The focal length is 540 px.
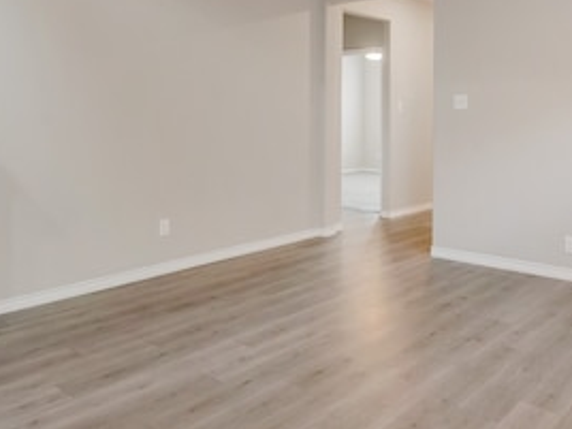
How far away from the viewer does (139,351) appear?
3024 mm

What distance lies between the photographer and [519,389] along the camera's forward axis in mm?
2359

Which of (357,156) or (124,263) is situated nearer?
(124,263)

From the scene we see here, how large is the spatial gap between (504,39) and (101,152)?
299cm

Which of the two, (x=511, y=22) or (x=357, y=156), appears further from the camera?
(x=357, y=156)

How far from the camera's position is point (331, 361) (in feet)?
8.98

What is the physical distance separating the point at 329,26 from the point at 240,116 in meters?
1.36

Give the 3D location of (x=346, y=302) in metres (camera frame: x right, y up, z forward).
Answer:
(0.41, -0.52, 3.53)

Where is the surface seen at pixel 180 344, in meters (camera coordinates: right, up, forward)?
(-0.50, -0.62, 3.07)

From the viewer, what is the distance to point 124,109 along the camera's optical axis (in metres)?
3.94

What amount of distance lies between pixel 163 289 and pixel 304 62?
2.33 metres

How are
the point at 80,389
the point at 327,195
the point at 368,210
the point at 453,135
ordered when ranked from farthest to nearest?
the point at 368,210 > the point at 327,195 > the point at 453,135 > the point at 80,389

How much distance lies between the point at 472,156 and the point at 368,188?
4714 millimetres

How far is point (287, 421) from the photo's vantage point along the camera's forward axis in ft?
7.47

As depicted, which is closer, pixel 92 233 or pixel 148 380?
pixel 148 380

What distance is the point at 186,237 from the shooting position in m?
4.42

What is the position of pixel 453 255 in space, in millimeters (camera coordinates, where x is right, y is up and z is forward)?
(1382, -315, 4372)

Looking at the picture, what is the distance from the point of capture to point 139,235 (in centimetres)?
417

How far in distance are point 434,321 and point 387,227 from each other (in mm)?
2646

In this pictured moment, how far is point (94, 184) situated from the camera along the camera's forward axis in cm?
391

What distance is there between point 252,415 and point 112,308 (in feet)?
5.29

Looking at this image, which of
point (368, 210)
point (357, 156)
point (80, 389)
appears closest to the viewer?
point (80, 389)

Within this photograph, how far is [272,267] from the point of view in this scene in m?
4.35
